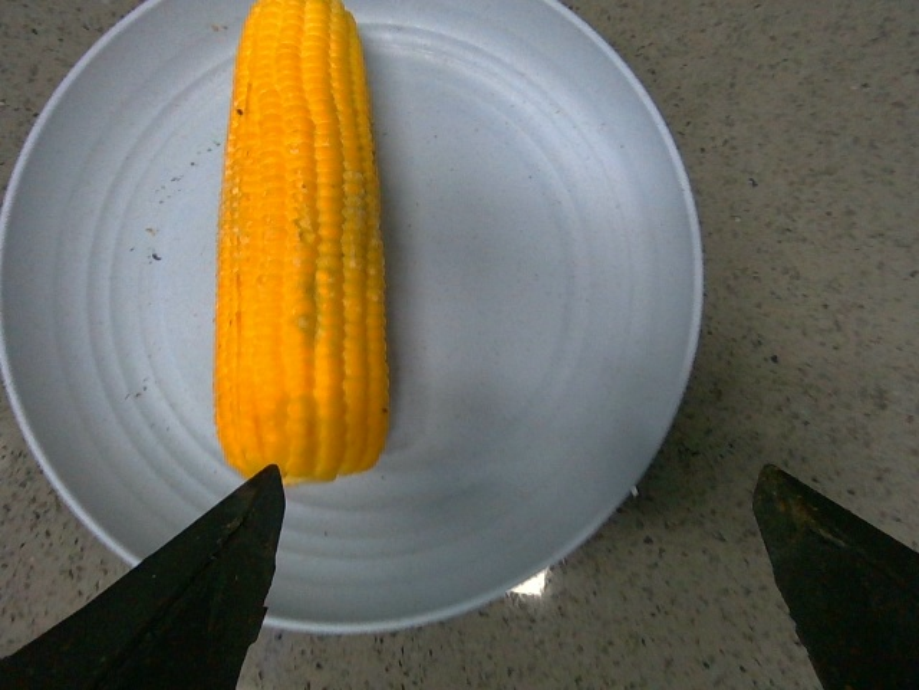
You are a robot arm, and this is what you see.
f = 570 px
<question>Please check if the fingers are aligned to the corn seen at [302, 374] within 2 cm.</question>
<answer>no</answer>
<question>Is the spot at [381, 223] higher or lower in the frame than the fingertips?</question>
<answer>In the frame, the spot at [381, 223] appears higher than the fingertips.</answer>
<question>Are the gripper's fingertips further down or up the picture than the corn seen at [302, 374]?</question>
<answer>In the picture, the gripper's fingertips appear further down.</answer>
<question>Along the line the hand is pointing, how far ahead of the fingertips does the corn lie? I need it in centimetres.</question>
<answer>Something like 5.3 cm.</answer>
